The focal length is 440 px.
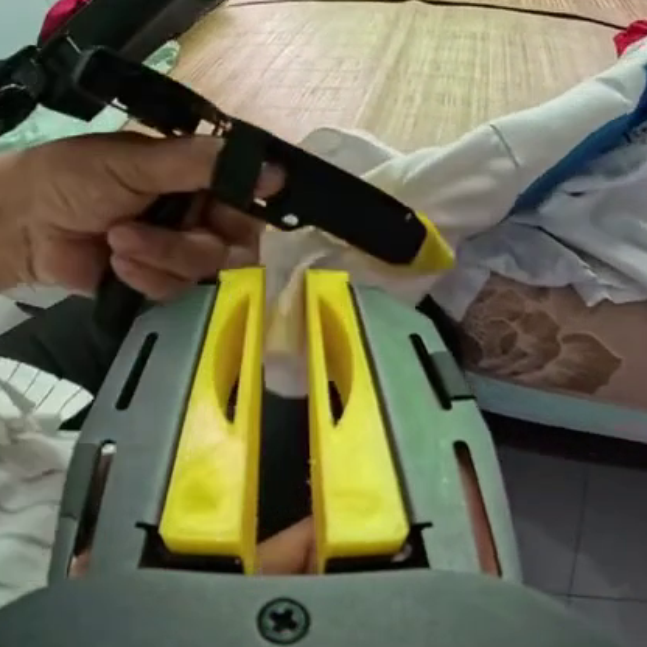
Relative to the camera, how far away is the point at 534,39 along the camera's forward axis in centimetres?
70.0

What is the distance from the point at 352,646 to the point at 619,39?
899 mm

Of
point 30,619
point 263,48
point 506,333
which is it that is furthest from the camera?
point 263,48

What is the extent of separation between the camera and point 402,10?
825mm

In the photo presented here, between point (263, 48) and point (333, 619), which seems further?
point (263, 48)

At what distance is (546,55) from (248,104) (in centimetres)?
56.4

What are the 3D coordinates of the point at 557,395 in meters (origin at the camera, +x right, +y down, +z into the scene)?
(0.277, 0.087, 0.475)

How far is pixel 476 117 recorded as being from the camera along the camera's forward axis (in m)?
0.570

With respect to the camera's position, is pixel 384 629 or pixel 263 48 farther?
pixel 263 48

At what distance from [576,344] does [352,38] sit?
28.11 inches

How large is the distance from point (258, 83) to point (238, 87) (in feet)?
0.126

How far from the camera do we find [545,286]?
0.409 meters

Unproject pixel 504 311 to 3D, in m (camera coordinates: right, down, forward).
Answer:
(0.190, -0.011, 0.438)

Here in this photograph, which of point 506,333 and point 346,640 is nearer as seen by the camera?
point 346,640

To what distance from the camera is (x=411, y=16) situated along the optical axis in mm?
800

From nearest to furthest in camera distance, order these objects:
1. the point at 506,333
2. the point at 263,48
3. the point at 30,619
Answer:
the point at 30,619 → the point at 506,333 → the point at 263,48

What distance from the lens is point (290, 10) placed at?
904mm

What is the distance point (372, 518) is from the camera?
0.066m

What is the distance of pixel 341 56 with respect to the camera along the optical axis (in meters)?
0.723

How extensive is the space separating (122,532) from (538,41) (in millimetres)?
976

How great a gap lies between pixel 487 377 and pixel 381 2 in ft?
2.977

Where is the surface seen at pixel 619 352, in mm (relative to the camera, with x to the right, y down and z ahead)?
(319, 35, 412)

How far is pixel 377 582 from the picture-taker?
0.170ft
